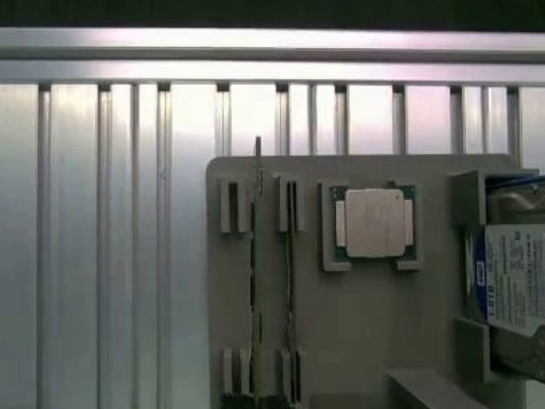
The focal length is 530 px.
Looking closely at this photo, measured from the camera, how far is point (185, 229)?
345 mm

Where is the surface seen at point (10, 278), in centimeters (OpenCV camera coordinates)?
(-17.2, 4.8, 33.1)

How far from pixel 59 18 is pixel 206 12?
334 millimetres

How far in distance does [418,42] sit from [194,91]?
0.516 feet

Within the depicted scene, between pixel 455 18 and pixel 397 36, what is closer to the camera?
pixel 397 36

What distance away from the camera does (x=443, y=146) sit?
0.368 meters

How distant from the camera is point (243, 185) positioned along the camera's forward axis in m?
0.323

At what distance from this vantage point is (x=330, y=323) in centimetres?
34.5

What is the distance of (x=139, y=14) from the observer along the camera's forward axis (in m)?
1.188

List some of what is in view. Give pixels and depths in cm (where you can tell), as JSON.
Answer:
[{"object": "ram", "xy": [259, 290]}, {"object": "grey parts holder", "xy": [366, 343], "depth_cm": 34.7}, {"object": "processor chip", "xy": [378, 223], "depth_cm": 33.9}, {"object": "ribbed metal table", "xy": [4, 290], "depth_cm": 33.1}]

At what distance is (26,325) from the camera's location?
0.331m

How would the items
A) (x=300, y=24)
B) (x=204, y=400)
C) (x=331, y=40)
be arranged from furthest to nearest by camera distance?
(x=300, y=24) > (x=331, y=40) > (x=204, y=400)

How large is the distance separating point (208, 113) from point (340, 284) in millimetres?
143

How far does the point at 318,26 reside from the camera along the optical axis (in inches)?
48.77

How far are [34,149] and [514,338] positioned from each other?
314 millimetres

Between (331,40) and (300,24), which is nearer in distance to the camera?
(331,40)

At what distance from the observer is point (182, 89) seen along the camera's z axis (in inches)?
13.89

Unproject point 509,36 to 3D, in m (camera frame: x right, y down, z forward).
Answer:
(0.163, -0.116, 0.379)
